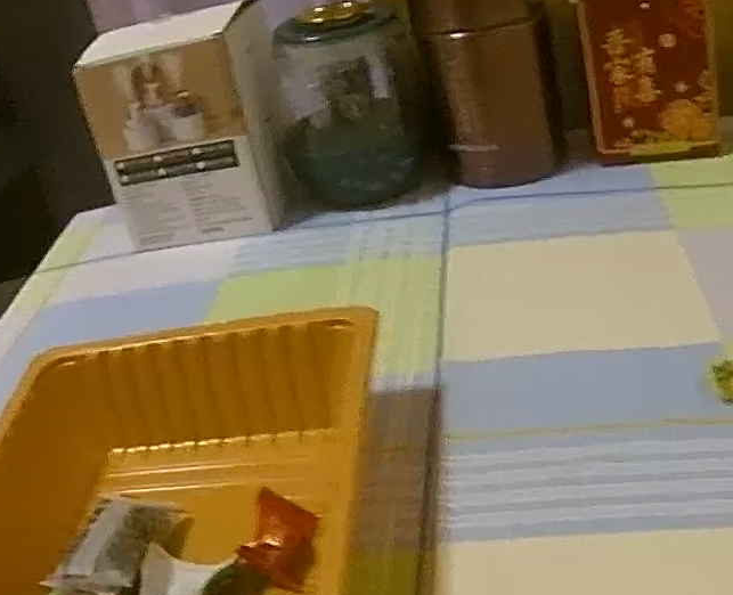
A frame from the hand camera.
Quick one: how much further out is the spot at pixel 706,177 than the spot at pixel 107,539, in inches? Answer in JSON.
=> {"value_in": 10.5}
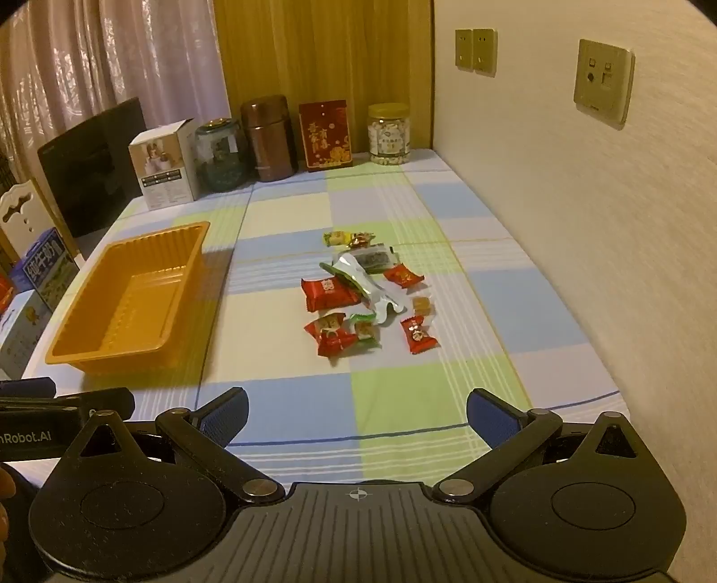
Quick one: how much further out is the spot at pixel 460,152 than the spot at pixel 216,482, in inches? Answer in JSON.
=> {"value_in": 23.6}
